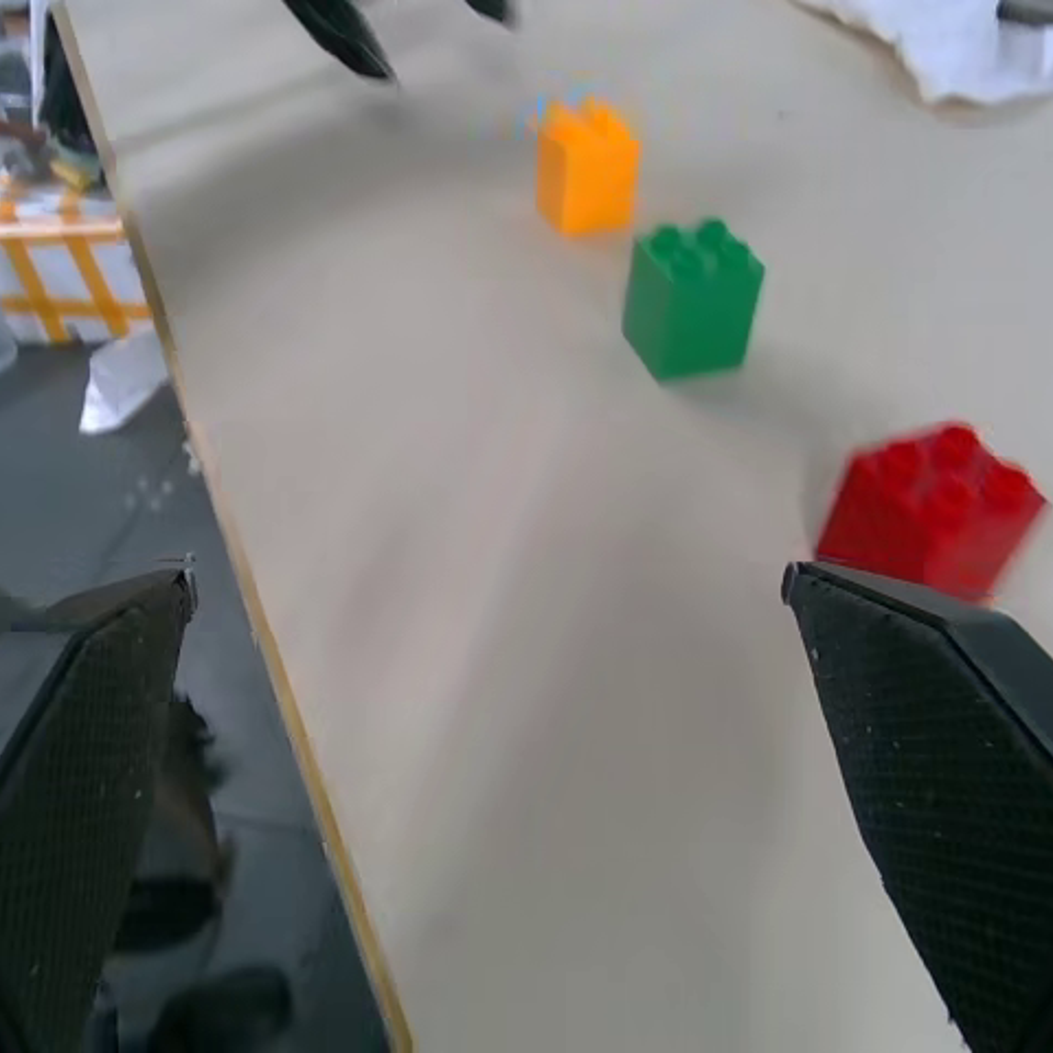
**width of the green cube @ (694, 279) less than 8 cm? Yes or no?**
Yes

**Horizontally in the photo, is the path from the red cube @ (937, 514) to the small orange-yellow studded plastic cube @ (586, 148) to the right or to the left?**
Left

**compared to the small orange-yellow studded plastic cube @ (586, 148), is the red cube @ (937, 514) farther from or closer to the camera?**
Closer

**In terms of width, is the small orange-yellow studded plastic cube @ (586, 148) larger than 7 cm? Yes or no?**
No

